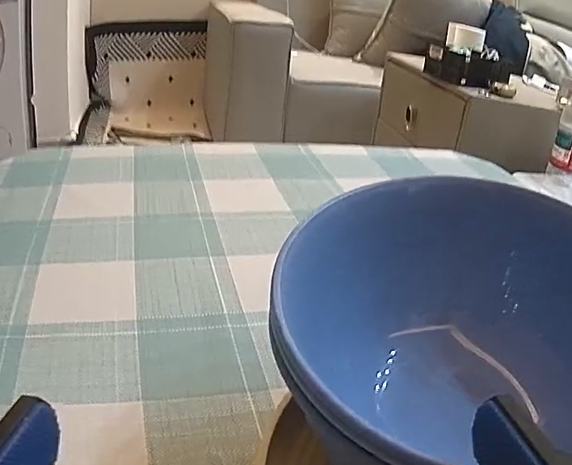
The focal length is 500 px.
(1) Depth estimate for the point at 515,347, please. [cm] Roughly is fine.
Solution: Estimated at 22 centimetres.
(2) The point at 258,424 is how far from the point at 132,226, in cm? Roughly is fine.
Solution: roughly 23 centimetres
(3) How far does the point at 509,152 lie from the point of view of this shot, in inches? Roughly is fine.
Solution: Around 39 inches.
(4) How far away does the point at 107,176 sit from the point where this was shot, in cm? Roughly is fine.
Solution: It's roughly 50 centimetres from the lens.
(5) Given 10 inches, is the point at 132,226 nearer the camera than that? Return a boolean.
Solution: false
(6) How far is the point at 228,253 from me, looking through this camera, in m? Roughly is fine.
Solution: Around 0.40 metres.
